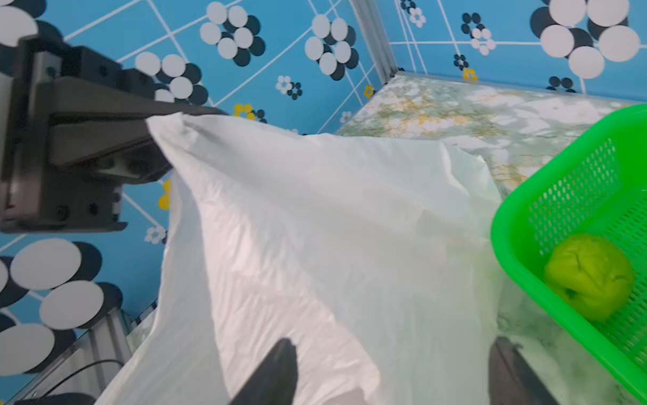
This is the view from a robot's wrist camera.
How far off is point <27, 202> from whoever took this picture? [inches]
8
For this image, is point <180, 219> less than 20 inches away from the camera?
Yes.
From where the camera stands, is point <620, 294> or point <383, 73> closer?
point <620, 294>
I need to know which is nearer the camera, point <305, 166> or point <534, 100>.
point <305, 166>
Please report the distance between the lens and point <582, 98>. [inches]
20
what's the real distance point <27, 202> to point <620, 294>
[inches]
16
